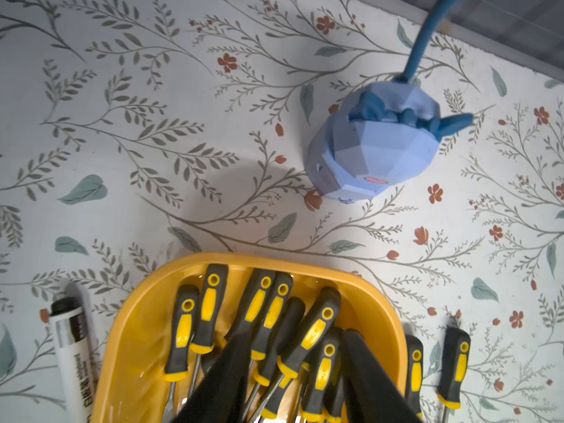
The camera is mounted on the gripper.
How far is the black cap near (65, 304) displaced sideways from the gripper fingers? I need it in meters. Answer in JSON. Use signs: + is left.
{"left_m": 0.154}
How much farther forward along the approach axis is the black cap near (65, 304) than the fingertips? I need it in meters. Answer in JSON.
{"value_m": 0.055}
